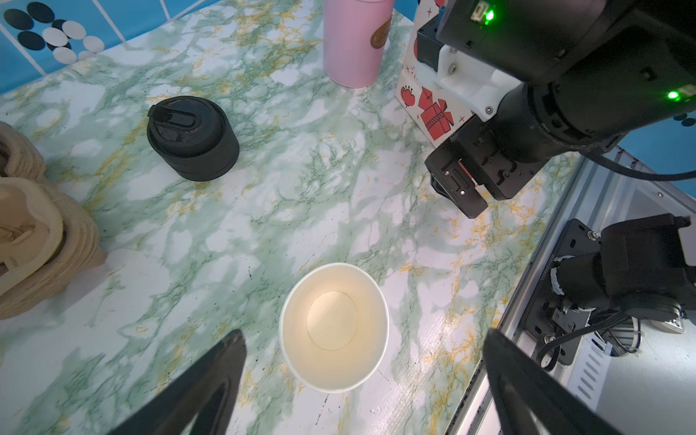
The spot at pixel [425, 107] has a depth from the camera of 388 mm.
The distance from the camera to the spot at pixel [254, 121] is 383 mm.
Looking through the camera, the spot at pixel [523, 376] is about 72 mm away.
